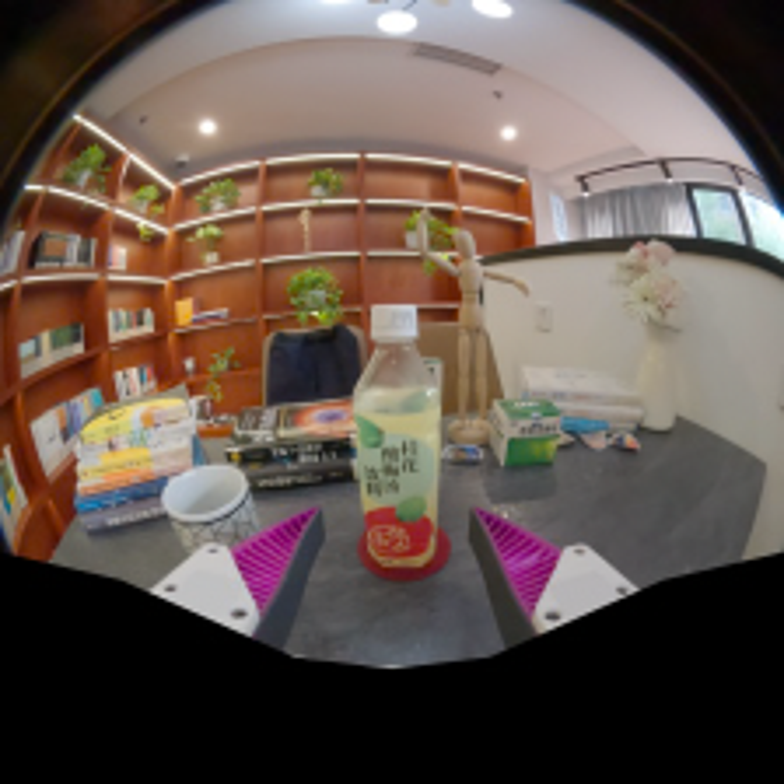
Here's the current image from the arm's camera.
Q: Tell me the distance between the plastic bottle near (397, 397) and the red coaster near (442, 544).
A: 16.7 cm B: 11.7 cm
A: A
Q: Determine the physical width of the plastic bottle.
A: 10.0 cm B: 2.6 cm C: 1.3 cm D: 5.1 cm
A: D
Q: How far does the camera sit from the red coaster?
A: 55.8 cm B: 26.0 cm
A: B
